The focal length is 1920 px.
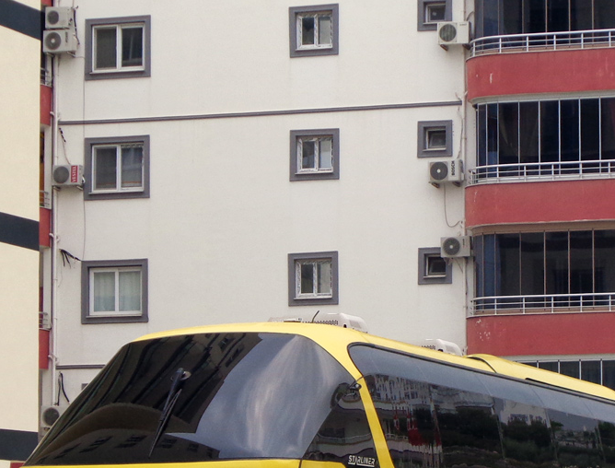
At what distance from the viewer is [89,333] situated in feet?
161

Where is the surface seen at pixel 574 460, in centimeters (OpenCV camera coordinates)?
(333, 281, 2382)

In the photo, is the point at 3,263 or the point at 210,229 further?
the point at 210,229

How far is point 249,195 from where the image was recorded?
160 ft

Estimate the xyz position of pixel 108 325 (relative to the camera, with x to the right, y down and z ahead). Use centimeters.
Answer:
(-509, 234, 4900)

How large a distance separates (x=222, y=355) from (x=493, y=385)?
4.94 metres

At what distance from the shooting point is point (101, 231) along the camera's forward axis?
49.6 meters

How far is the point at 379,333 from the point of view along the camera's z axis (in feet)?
155

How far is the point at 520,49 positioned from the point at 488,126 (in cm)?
199

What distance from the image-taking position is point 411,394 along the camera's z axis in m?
19.5

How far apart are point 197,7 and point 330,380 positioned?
32.5 m

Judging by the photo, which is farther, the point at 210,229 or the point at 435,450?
the point at 210,229

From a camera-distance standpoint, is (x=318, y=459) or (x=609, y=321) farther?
(x=609, y=321)

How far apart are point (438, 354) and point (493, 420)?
1047 mm

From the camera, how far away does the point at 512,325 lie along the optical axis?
4502cm

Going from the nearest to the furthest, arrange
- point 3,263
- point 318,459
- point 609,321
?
point 318,459 < point 3,263 < point 609,321

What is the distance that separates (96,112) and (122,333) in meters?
5.84

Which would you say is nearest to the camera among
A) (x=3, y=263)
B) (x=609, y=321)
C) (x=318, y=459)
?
(x=318, y=459)

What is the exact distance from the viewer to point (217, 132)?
161ft

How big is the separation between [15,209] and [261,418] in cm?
1340

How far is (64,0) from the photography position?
1988 inches

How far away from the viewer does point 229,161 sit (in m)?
48.9

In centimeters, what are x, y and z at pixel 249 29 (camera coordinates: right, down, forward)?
(-146, -518, 4910)
